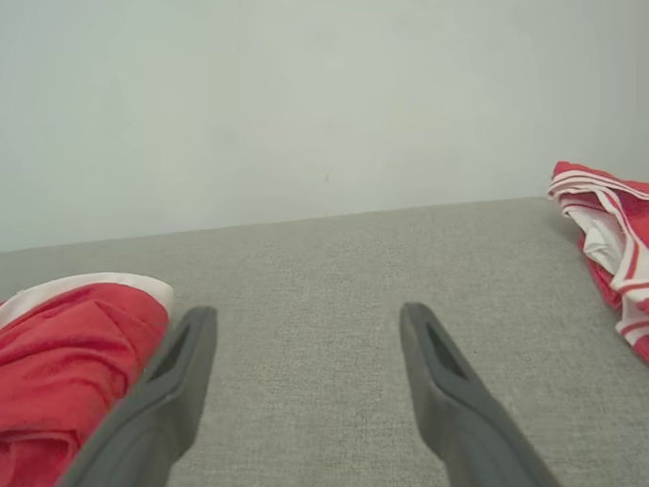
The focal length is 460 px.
**Question:** I need to know which is nearer the camera, point (79,343) or point (394,460).
(A) point (79,343)
(B) point (394,460)
**Answer:** B

**Question:** How far off is point (335,221) from point (301,179)?
(A) 10.7cm
(B) 19.9cm
**Answer:** B

**Question:** From this vantage point, how far off is point (645,308)?
(A) 21.2cm
(B) 53.7cm
(C) 33.7cm
(D) 13.4cm
**Answer:** A

**Question:** Point (301,175) — depth?
(A) 39.1cm
(B) 63.6cm
(C) 24.1cm
**Answer:** B

**Question:** Let me know the depth of point (335,221).
(A) 75.0cm
(B) 45.4cm
**Answer:** B

